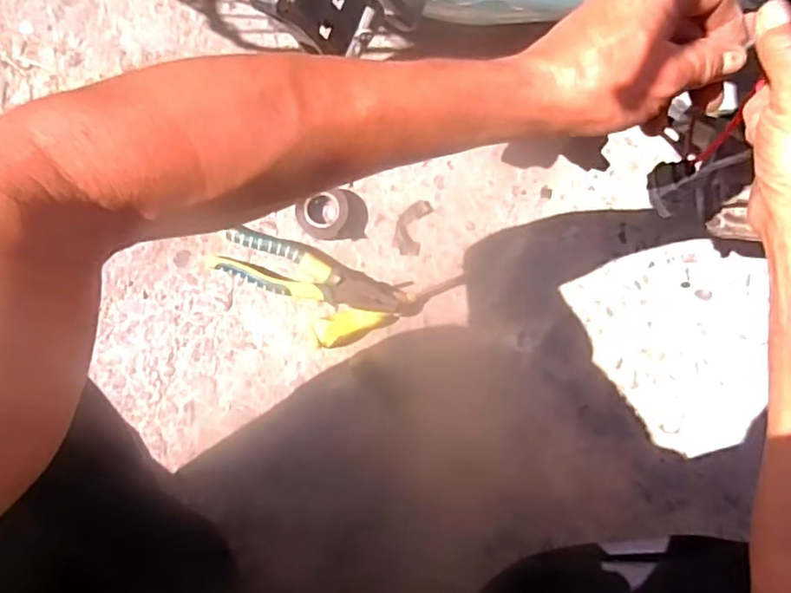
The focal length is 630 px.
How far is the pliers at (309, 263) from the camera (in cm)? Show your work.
Opposite edges: (213, 256), (400, 308)
Actual size parallel to the image plane ≈ 20.3 cm
Size in the image = √((400 − 213)² + (308 − 256)²) = 194 px
Distance = focal length × actual size / size in the image = 630 × 20.3 / 194 = 65.9 cm
